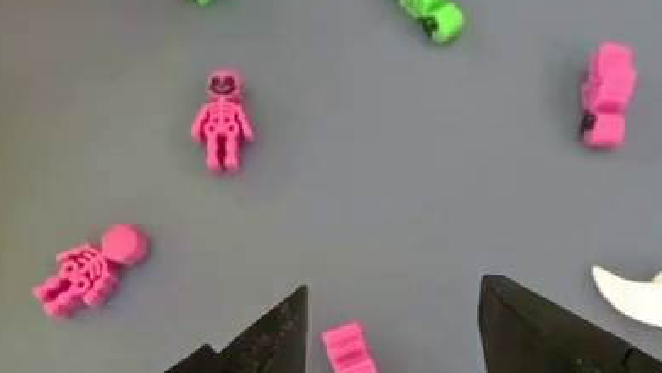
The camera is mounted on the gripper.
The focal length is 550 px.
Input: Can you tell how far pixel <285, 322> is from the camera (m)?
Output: 0.082
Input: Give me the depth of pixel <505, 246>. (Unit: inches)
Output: 7.0
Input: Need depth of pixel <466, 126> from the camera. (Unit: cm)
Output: 19.2
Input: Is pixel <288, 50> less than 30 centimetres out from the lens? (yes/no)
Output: Yes
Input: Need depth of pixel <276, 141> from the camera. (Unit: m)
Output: 0.188
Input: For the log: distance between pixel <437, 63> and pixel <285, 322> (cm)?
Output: 14.2
